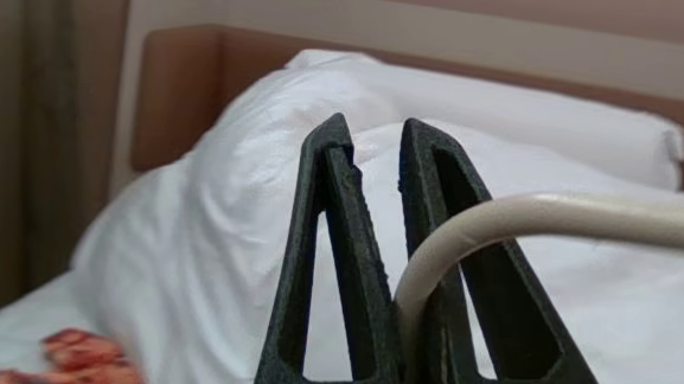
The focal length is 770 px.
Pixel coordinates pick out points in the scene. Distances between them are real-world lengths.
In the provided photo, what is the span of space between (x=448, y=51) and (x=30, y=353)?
105.5 cm

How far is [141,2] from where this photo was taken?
1.565 m

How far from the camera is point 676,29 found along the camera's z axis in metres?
1.542

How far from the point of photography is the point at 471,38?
5.475 feet

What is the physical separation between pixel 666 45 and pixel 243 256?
3.434 feet

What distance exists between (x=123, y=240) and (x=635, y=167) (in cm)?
92.9

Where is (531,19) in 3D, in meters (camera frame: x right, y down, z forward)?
(0.404, -0.369, 1.627)

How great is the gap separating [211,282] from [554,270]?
433 millimetres

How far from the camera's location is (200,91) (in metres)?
1.765

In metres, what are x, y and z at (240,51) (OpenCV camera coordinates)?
(-0.248, -0.340, 1.833)

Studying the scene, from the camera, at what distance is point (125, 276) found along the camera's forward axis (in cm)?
113.7

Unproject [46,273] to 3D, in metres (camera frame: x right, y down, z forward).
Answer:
(-0.778, 0.213, 1.989)

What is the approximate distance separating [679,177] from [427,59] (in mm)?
585

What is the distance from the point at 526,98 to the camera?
4.850 feet

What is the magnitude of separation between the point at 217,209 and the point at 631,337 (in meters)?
0.534

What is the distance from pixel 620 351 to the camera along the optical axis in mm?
875

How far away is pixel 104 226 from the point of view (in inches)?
50.10

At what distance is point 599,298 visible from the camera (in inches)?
36.23
